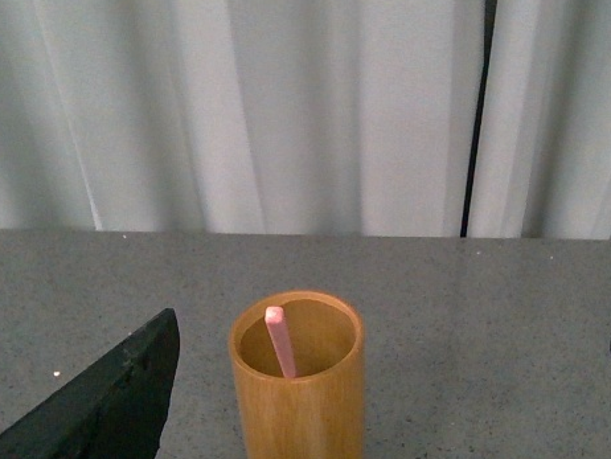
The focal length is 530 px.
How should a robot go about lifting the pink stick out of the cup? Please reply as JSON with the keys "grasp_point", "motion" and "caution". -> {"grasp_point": "the upper end that sticks up near the rim", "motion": "grip gently and pull upward along the stick's tilt", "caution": "avoid knocking the rim and tipping the cup"}
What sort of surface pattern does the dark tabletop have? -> Mottled grey with scattered pale specks
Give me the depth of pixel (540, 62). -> 50.9 centimetres
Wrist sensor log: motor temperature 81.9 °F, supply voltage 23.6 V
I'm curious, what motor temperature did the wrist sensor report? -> The wrist sensor reported a motor temperature of 81.9 °F.
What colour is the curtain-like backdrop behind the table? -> Pale grey or off-white
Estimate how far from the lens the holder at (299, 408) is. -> 29.8 centimetres
